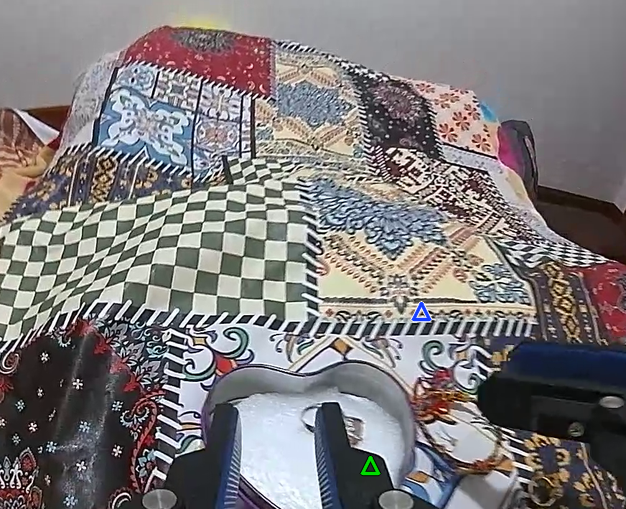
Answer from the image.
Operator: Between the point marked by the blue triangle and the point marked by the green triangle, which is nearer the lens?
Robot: The closer one is the point marked by the green triangle.
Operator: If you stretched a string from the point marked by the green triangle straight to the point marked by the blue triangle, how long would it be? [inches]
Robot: I get 8.0 inches.
